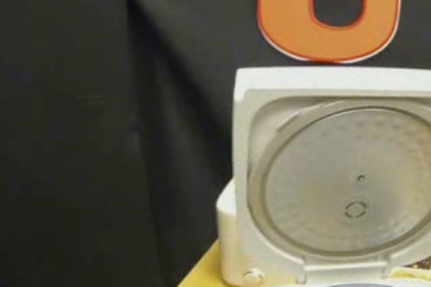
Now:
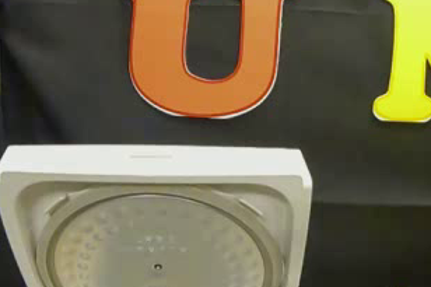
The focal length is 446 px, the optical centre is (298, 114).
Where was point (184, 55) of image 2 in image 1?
[310, 4]
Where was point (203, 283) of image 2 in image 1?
[394, 194]
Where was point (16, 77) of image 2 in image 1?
[142, 26]
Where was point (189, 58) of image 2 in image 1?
[316, 6]
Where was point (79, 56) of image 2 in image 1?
[208, 7]
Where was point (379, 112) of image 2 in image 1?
out of view
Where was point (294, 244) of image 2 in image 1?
out of view
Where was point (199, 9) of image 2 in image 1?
out of view
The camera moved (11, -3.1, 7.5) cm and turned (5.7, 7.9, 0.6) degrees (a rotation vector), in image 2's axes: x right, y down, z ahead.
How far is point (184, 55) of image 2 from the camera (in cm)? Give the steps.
Match in image 1: (310, 4)
Lens distortion: too large to triangulate
Depth by eye ≈ 74.9 cm
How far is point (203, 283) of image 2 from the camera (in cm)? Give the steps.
Match in image 1: (394, 194)
Lens distortion: too large to triangulate
Depth by eye ≈ 32.9 cm
